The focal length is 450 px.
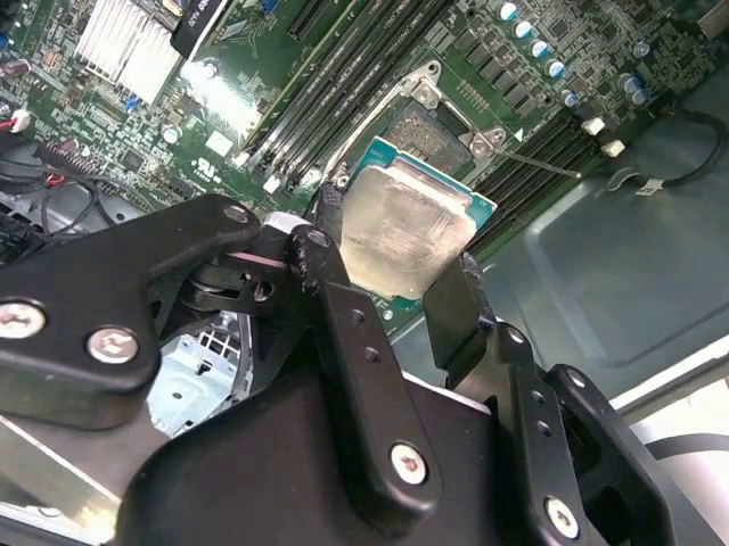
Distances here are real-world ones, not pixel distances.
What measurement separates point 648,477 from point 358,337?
65 millimetres

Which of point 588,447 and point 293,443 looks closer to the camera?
point 293,443

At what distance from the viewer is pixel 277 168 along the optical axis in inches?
10.95

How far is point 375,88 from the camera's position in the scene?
25.4 centimetres

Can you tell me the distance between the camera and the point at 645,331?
19.7 cm

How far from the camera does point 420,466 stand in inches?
2.48

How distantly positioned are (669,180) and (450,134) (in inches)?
4.63

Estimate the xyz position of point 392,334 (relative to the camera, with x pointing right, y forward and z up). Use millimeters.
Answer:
(24, 362, -51)

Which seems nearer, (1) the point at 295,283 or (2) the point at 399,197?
(1) the point at 295,283

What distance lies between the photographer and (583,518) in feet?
0.23

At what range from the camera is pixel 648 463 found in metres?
0.09

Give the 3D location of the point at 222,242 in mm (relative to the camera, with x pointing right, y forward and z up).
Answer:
(-29, 95, 6)

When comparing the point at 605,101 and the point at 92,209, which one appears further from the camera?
the point at 92,209

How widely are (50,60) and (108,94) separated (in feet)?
0.11

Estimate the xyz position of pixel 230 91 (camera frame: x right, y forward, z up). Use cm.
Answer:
(-7.5, 25.7, 10.3)

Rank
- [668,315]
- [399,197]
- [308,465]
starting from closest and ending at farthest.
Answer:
1. [308,465]
2. [399,197]
3. [668,315]

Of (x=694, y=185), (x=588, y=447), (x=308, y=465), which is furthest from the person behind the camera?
(x=694, y=185)

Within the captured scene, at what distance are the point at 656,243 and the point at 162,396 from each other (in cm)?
29.3

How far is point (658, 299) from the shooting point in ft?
0.66

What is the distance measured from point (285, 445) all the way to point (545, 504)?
40mm

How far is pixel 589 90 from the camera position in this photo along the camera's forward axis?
25.3cm

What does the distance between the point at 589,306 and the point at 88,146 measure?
30.4cm

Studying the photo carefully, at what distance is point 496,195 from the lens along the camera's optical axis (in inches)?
11.38
